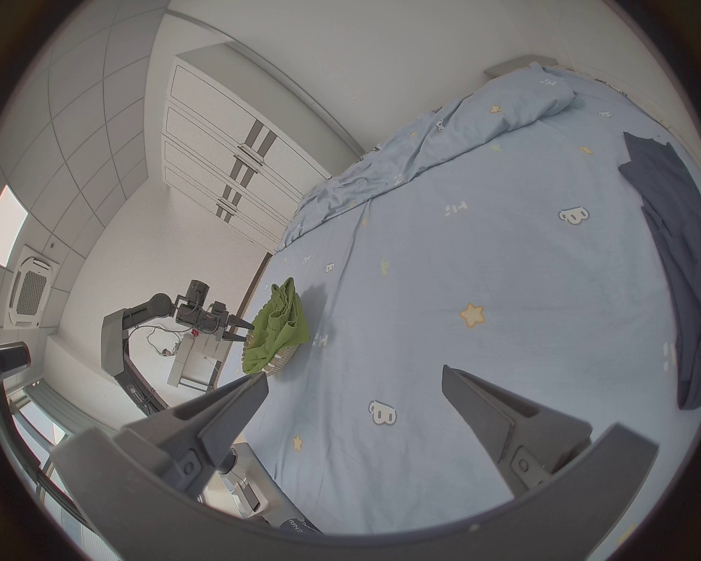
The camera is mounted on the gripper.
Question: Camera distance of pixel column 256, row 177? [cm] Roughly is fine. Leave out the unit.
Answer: 135

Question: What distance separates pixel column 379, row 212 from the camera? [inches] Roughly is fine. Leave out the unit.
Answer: 22

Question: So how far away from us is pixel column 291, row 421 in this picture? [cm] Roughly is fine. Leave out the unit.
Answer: 37

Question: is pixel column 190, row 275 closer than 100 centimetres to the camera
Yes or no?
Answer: no

